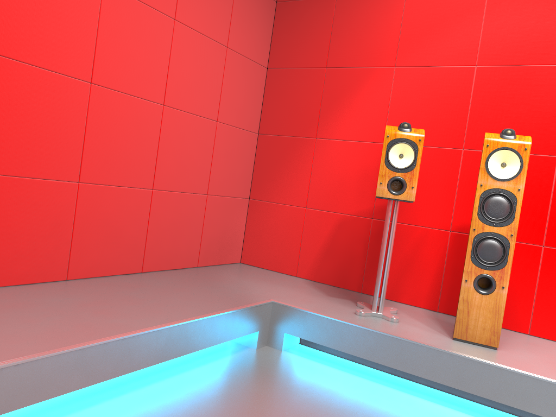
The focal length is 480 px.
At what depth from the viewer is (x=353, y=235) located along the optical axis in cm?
324

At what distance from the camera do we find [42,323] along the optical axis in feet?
5.80

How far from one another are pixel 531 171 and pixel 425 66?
0.91 m

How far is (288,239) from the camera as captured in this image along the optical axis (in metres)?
3.50

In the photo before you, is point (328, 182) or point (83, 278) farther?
point (328, 182)

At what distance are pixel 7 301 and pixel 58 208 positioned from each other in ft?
1.76

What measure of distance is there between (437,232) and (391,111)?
0.83m

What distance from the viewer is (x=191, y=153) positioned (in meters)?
3.09

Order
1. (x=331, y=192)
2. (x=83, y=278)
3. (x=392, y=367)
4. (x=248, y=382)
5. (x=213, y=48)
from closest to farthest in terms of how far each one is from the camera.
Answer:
(x=248, y=382) → (x=392, y=367) → (x=83, y=278) → (x=213, y=48) → (x=331, y=192)

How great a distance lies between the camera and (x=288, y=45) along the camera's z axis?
357 centimetres

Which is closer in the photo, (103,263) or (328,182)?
(103,263)

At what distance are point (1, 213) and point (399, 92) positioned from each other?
7.75ft

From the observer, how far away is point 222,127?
3.31 metres

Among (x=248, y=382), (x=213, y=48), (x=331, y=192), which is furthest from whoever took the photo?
(x=331, y=192)

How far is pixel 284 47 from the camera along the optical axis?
11.8 ft

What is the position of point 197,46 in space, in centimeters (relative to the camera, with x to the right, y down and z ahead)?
(-50, -101, 299)

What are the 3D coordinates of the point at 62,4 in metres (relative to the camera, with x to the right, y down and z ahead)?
(-0.99, -0.94, 2.21)

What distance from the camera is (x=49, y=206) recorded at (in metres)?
2.30

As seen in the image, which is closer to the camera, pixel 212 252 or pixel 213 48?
pixel 213 48

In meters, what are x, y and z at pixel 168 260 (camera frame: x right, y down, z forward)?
(-0.69, 0.33, 3.04)

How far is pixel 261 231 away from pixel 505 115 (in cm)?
181

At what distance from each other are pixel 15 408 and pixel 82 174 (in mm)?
1275

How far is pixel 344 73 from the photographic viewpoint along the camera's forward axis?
10.9 feet
